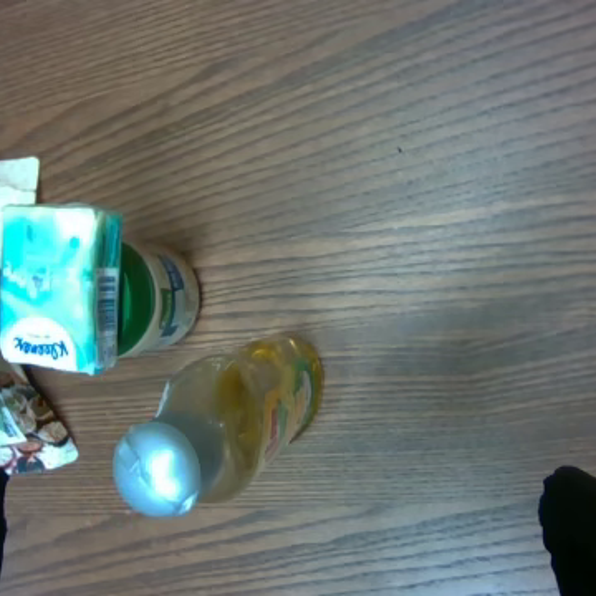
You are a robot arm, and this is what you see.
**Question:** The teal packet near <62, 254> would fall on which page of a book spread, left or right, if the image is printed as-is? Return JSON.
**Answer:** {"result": "left"}

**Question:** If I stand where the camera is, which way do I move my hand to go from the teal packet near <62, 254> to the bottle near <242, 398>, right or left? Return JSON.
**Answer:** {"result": "right"}

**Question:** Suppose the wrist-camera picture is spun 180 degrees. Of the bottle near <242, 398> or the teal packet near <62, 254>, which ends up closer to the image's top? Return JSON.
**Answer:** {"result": "the bottle"}

